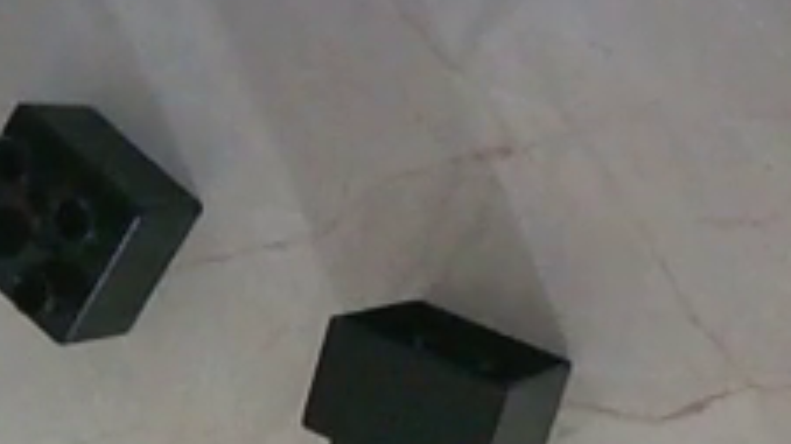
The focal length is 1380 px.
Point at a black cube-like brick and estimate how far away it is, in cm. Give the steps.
Location: (75, 222)
Edge pixels: (8, 296), (135, 147)
Apparent size = √((135 − 8)² + (296 − 147)²) = 196 px
True size ≈ 3.5 cm
Depth = focal length × true size / apparent size = 1380 × 3.5 / 196 = 24.6 cm
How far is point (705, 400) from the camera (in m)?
0.230
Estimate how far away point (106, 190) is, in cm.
23.9
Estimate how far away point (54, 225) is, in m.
0.238
